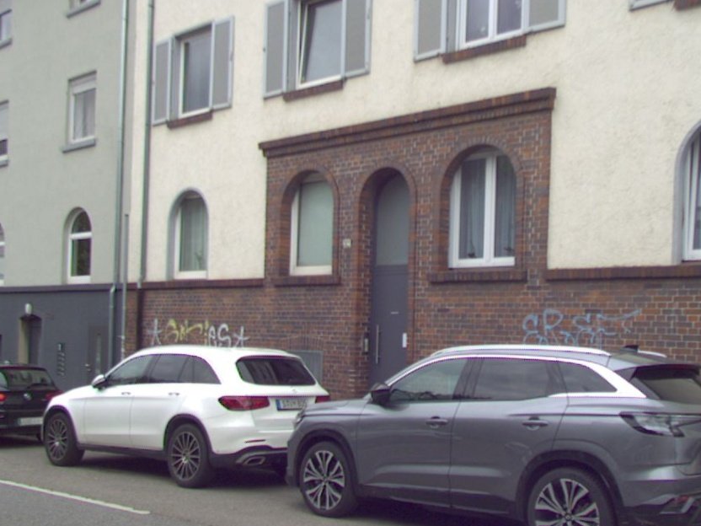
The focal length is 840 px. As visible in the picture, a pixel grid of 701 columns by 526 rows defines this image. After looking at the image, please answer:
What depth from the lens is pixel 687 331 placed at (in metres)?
9.81

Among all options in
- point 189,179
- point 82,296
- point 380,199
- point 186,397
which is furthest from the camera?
point 82,296

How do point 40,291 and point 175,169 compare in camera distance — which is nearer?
point 175,169

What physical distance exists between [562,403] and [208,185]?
1135cm

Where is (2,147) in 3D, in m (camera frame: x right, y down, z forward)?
(-9.31, -3.00, 23.21)

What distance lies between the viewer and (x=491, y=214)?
12201 millimetres

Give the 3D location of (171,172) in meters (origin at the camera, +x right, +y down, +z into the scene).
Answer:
(-3.63, -1.77, 17.44)

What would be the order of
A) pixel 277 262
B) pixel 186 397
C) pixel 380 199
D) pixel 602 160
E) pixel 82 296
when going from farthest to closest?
pixel 82 296
pixel 277 262
pixel 380 199
pixel 602 160
pixel 186 397

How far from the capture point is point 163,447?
9.90m

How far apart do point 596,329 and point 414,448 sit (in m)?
4.38

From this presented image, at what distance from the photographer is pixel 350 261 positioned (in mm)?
13689

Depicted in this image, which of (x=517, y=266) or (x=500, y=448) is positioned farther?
(x=517, y=266)

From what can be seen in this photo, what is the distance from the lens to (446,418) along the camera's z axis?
22.4 ft

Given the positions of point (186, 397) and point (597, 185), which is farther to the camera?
point (597, 185)

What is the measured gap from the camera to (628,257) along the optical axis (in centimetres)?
1047

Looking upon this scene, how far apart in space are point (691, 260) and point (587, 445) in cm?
498

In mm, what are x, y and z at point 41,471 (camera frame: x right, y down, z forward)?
(-4076, 2688, 11091)

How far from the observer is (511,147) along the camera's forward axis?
38.3 feet

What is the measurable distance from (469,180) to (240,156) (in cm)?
496

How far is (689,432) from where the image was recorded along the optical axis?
5684mm

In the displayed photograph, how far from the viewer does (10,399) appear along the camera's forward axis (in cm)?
1381

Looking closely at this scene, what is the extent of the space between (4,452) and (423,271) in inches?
288

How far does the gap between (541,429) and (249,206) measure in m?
10.2
